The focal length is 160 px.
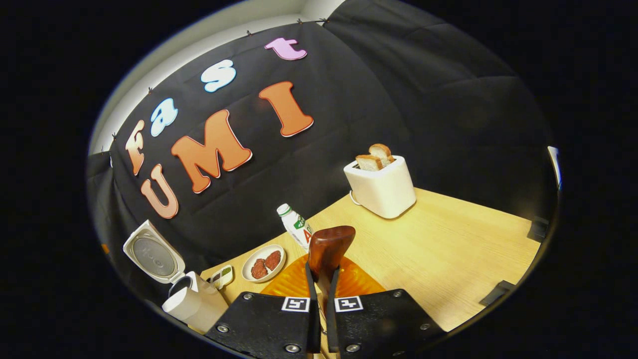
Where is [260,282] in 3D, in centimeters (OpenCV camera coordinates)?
(-20.0, 37.4, 39.7)

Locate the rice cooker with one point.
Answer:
(192, 301)

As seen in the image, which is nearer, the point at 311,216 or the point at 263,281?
the point at 263,281

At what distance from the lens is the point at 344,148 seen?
747 millimetres

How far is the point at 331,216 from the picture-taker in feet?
2.023

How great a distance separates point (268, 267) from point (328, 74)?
0.999 meters

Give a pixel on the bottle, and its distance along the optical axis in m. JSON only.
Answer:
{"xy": [295, 222], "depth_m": 0.399}

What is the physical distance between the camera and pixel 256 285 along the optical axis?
38.7 cm

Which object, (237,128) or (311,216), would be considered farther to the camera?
(311,216)

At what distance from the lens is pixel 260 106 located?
0.608 metres

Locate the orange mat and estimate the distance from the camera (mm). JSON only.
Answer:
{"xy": [358, 281], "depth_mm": 83}

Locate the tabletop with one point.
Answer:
(448, 249)

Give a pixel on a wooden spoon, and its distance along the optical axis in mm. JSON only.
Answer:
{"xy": [329, 247], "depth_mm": 85}

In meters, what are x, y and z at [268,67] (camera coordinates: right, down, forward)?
(-0.264, -0.658, 0.557)

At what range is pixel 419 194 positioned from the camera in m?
0.435

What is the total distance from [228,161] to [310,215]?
0.494 m

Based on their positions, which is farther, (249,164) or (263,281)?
(249,164)

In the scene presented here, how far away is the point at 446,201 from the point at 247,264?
2.393 ft

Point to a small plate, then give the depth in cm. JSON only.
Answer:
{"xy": [263, 263], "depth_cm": 49.0}

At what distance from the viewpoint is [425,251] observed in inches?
10.08

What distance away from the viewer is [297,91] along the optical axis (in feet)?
2.067

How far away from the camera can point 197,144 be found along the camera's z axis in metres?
0.558

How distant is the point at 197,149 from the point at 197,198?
0.269m
